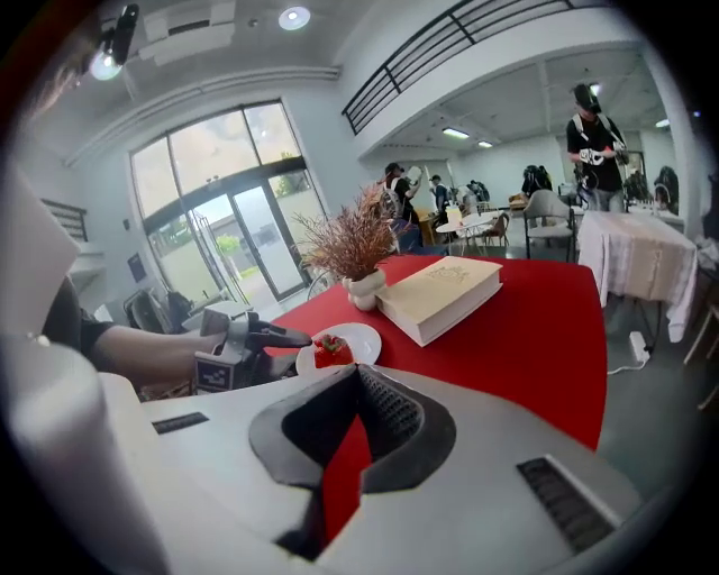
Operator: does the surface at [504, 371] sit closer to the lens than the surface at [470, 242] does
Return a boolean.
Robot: true
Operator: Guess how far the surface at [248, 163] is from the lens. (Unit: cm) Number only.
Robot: 256
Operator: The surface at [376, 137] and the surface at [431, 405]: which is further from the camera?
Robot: surface at [376, 137]
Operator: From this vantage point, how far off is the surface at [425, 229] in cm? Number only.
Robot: 380
